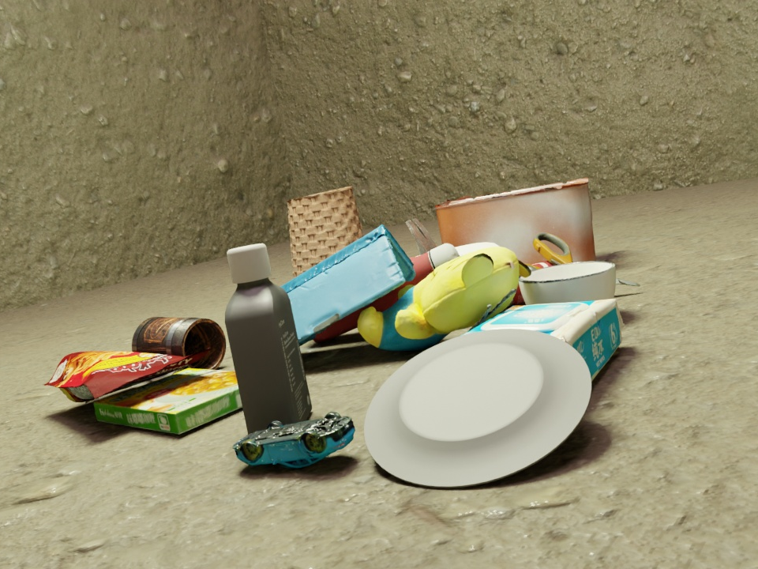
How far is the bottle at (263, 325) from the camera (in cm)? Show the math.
Edge pixels: (244, 245), (281, 422)
Actual size ≈ 16.7 cm
Size in pixels = sqrt((281 - 244)^2 + (422 - 245)^2) = 181 px
Focal length ≈ 720 px
Distance from the camera = focal length * actual size / size in pixels = 720 * 16.7 / 181 = 66.4 cm
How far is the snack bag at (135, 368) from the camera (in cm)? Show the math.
Edge pixels: (56, 367), (202, 358)
Actual size ≈ 17.4 cm
Size in pixels = sqrt((202 - 56)^2 + (367 - 358)^2) = 146 px
Distance from the camera = focal length * actual size / size in pixels = 720 * 17.4 / 146 = 85.8 cm
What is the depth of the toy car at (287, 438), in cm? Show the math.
Edge pixels: (235, 452), (355, 431)
Actual size ≈ 9.8 cm
Size in pixels = sqrt((355 - 235)^2 + (452 - 431)^2) = 122 px
Distance from the camera = focal length * actual size / size in pixels = 720 * 9.8 / 122 = 57.8 cm
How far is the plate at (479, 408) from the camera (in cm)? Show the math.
Edge pixels: (368, 451), (586, 363)
Actual size ≈ 18.0 cm
Size in pixels = sqrt((586 - 368)^2 + (451 - 363)^2) = 235 px
Distance from the camera = focal length * actual size / size in pixels = 720 * 18.0 / 235 = 55.1 cm
